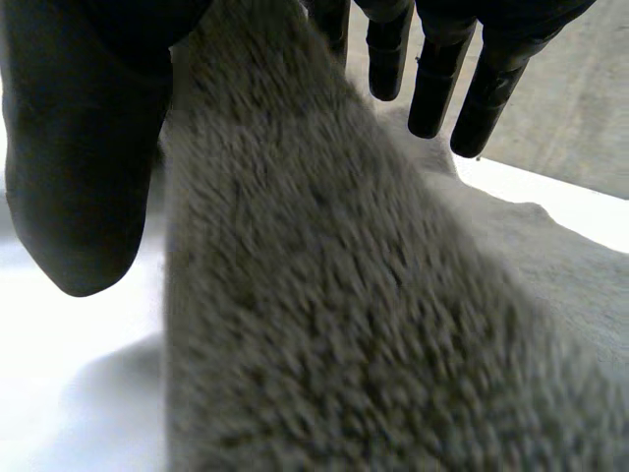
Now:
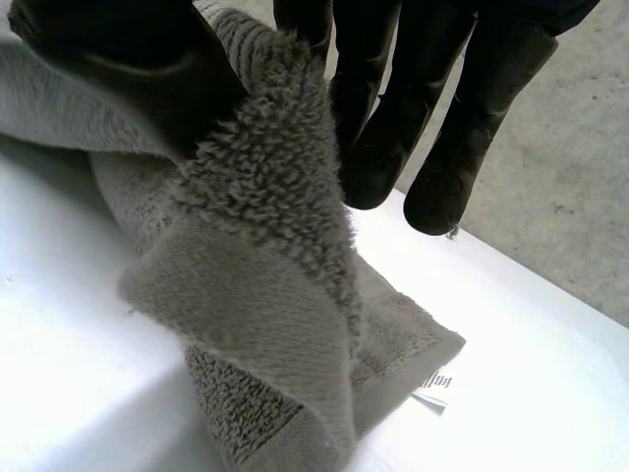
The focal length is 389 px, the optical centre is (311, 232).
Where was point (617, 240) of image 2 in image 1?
out of view
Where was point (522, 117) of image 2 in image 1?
out of view
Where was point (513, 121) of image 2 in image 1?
out of view
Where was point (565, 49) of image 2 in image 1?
out of view
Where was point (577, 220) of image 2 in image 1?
out of view
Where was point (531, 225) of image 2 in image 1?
out of view
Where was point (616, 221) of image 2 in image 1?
out of view
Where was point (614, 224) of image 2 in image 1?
out of view
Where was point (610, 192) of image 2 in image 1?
out of view
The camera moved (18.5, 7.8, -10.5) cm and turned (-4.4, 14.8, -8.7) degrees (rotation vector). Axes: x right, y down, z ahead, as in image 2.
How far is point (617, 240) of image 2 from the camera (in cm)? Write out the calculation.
In image 1: out of view, so can't triangulate
Depth by eye ≈ 57.6 cm
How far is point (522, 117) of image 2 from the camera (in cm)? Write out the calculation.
In image 1: out of view, so can't triangulate
Depth by eye ≈ 59.8 cm
